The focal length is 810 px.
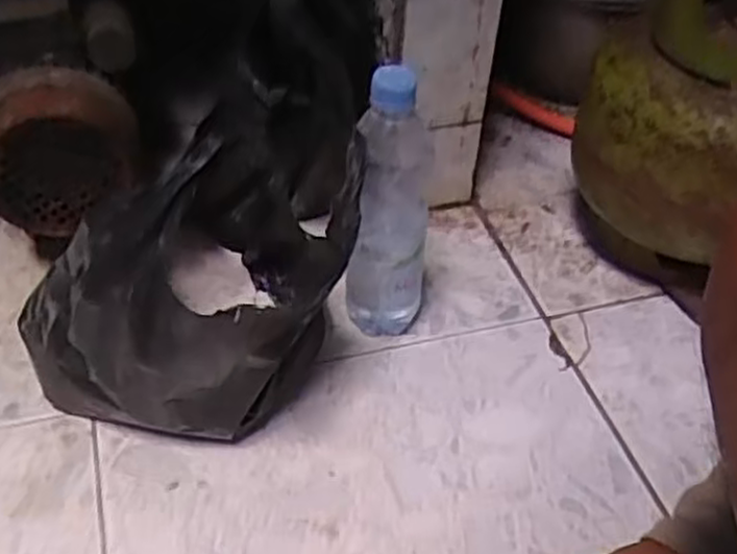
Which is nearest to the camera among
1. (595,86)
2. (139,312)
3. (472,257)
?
(139,312)

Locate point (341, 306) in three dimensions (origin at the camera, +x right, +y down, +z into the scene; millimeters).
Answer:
(-24, 27, 732)

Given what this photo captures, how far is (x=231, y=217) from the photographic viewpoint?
2.309 ft

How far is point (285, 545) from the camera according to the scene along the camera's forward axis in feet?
1.869

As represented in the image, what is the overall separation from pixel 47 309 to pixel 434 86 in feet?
1.239

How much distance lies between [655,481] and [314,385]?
0.925ft

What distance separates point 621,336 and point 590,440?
0.416 ft

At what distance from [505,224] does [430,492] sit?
1.101 feet

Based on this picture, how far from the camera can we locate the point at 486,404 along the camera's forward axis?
669mm

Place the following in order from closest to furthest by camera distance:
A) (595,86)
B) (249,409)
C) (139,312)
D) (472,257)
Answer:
(139,312), (249,409), (595,86), (472,257)

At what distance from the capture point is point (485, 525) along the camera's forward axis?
23.25 inches

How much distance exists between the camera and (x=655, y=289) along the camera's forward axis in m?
0.771

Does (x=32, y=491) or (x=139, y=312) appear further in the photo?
(x=32, y=491)

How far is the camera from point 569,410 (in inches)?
26.33

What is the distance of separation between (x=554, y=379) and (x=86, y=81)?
47.4 cm

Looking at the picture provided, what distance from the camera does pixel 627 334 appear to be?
732mm

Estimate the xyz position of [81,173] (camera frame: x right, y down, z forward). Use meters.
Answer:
(-0.243, -0.087, 0.702)

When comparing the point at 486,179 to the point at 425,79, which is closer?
the point at 425,79

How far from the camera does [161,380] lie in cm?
55.9

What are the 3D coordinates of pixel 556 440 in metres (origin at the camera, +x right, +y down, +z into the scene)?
(0.152, 0.132, 0.646)

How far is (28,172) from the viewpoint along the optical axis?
0.687 metres

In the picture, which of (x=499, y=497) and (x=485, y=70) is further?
(x=485, y=70)

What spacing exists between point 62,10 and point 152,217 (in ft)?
1.065
